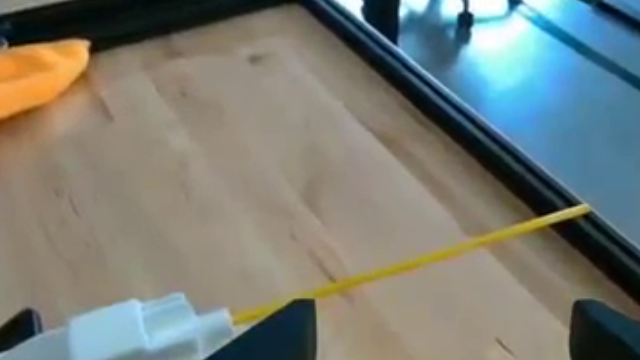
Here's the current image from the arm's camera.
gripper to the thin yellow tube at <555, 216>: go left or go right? right
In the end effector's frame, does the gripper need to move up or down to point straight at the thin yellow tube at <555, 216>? down
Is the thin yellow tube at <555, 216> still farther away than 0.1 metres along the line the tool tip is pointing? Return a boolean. true
